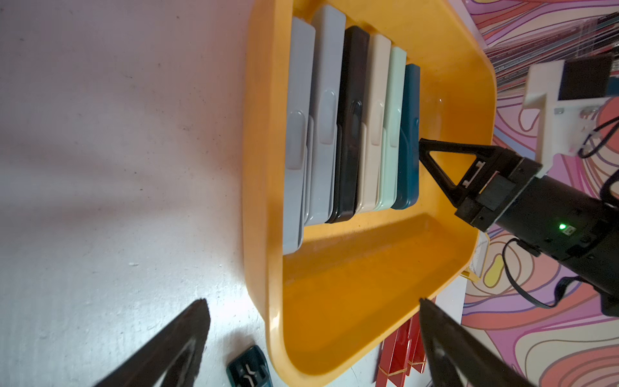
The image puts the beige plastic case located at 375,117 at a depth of 7.2 inches.
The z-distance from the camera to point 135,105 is 4.4 inches.
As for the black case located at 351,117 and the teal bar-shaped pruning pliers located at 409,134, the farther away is the teal bar-shaped pruning pliers.
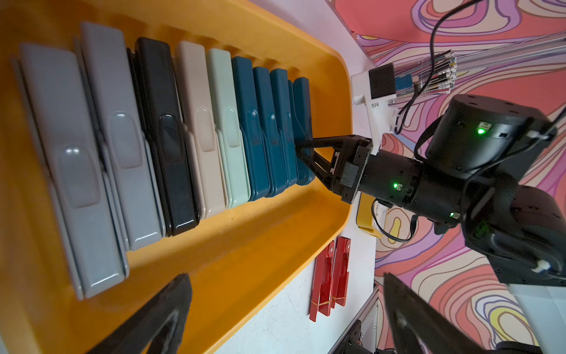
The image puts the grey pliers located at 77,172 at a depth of 4.5 inches.
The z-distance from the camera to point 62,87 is 4.2 inches.
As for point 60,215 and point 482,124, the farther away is point 482,124.
